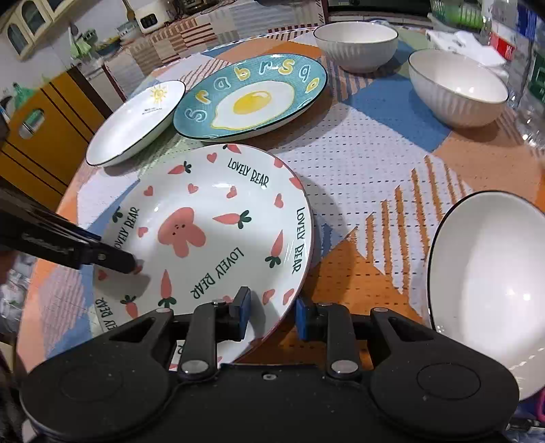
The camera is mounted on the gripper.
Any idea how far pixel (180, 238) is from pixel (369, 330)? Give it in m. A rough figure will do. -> Between pixel (180, 238) and pixel (369, 330), the distance is 0.18 m.
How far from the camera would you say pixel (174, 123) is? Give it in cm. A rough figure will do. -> The distance from the camera to pixel (174, 123) is 27 cm.
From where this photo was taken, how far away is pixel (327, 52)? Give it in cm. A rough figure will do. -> The z-distance from the camera to pixel (327, 52) is 27 cm.
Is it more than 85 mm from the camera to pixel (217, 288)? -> yep
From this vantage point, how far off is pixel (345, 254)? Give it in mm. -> The distance between the lens and pixel (345, 254) is 176 mm.
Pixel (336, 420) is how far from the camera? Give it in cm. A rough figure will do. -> Along the camera's viewing axis, pixel (336, 420) is 4 cm out.
